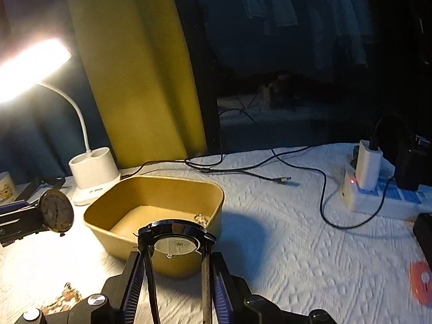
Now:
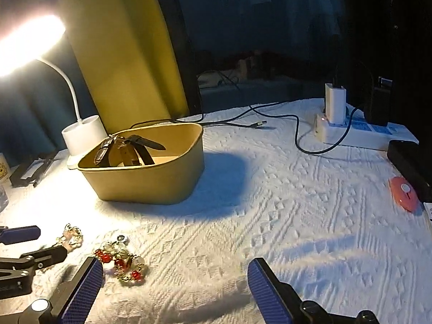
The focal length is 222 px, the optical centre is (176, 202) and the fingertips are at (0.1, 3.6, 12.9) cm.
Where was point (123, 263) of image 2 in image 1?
out of view
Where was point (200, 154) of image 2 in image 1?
[218, 224]
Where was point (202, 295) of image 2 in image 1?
out of view
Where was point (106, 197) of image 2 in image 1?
[114, 253]
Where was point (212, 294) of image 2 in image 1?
out of view
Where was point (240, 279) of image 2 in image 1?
out of view
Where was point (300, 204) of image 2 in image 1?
[316, 298]
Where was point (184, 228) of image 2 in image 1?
[189, 315]
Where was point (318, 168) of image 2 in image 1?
[341, 248]
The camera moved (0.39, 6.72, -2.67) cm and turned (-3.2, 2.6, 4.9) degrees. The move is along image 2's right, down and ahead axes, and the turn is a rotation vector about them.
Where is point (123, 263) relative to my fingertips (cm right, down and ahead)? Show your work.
Match in image 1: out of view, so can't triangulate
Estimated depth ≈ 19.3 cm
Right of the camera ≈ -4.8 cm
Down from the camera ≈ 5.6 cm
Offset = (right, down, depth) - fingertips = (-4.8, 5.6, 19.3) - (0.1, 3.6, 12.9) = (-4.9, 2.0, 6.4) cm
Between the fingers? no
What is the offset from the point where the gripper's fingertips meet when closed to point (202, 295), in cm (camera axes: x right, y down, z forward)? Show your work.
Match in image 1: out of view, so can't triangulate
Estimated depth ≈ 14.8 cm
Right of the camera ≈ 1.9 cm
Down from the camera ≈ 6.6 cm
Offset = (right, down, depth) - fingertips = (1.9, 6.6, 14.8) - (0.1, 3.6, 12.9) = (1.8, 3.0, 1.9) cm
Between the fingers? no
